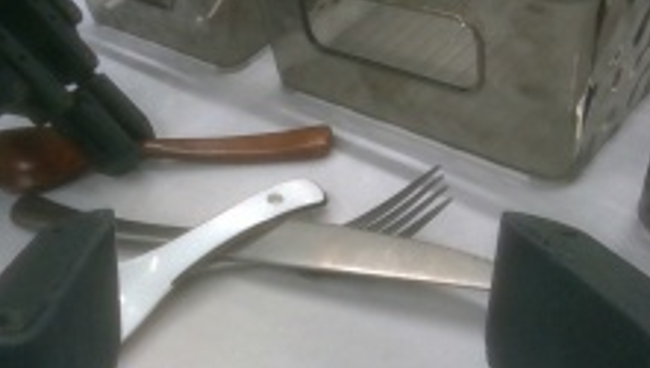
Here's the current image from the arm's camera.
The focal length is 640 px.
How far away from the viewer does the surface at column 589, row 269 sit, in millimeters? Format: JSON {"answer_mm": 85}
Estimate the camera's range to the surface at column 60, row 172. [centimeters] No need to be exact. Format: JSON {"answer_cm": 29}
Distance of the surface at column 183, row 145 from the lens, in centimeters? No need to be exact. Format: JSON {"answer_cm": 29}
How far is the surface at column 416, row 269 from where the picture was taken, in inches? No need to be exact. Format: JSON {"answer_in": 8}
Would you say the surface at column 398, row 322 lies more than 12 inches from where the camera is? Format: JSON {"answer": false}
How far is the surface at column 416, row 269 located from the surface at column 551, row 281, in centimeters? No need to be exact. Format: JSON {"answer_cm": 12}
